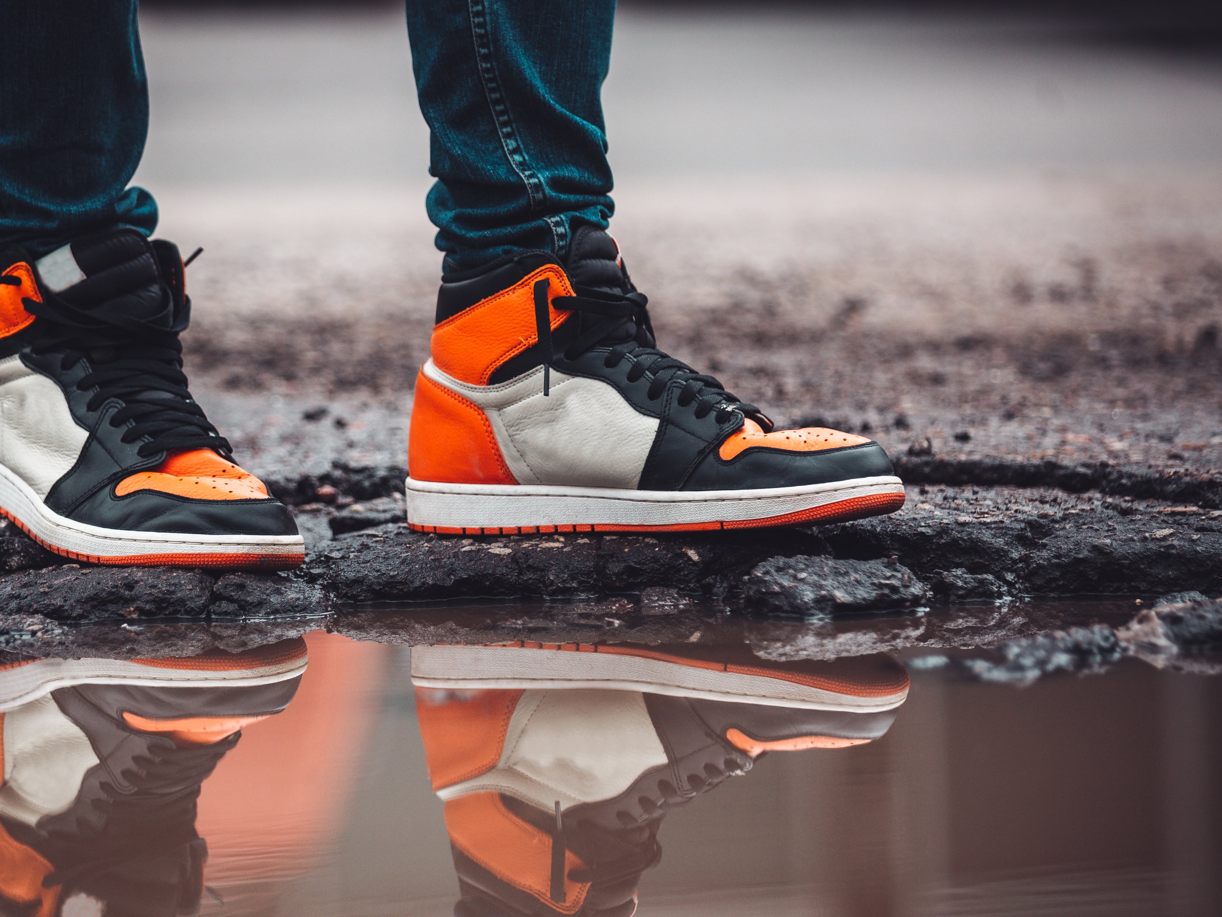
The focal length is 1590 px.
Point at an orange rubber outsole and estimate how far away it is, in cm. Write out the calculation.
Pixel: (784, 518)
Edges: (413, 529), (903, 504)
Apparent span = sqrt((903 - 413)^2 + (529 - 504)^2) = 491 px
Physical span ≈ 29.6 cm
Distance = focal length * physical span / apparent span = 1590 * 29.6 / 491 = 95.9 cm
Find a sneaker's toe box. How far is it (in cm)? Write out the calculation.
Pixel: (791, 461)
Edges: (695, 467), (886, 454)
Apparent span = sqrt((886 - 695)^2 + (467 - 454)^2) = 191 px
Physical span ≈ 11.7 cm
Distance = focal length * physical span / apparent span = 1590 * 11.7 / 191 = 97.4 cm
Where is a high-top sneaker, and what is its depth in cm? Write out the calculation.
Pixel: (601, 420)
Edges: (423, 370), (898, 504)
Apparent span = sqrt((898 - 423)^2 + (504 - 370)^2) = 494 px
Physical span ≈ 31.1 cm
Distance = focal length * physical span / apparent span = 1590 * 31.1 / 494 = 100.1 cm
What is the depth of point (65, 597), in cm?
97.6
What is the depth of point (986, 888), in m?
0.619
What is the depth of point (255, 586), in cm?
99.6
